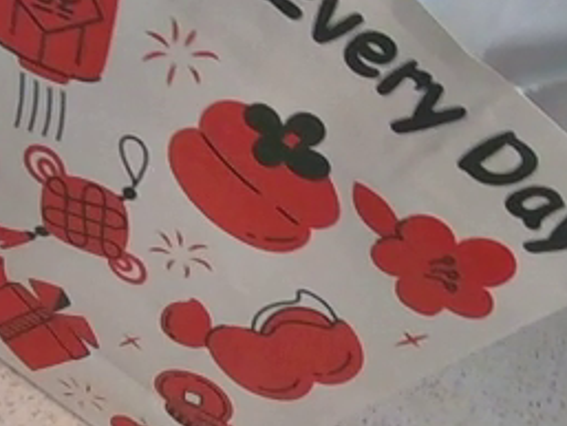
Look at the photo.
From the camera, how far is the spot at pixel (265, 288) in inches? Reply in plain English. About 11.6 inches from the camera.
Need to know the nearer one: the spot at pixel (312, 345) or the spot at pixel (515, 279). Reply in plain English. It looks like the spot at pixel (515, 279) is nearer.
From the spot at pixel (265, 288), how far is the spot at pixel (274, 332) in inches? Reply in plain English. They're about 0.9 inches apart.
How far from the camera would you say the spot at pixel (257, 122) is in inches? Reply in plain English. I'd say 9.8 inches.
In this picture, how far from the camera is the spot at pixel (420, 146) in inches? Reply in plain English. 9.5 inches.
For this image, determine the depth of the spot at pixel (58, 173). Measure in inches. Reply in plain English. Roughly 11.4 inches from the viewpoint.
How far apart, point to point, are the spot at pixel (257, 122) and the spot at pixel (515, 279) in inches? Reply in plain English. Straight line: 3.4 inches.
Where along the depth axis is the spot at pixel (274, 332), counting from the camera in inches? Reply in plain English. Somewhere near 12.2 inches.
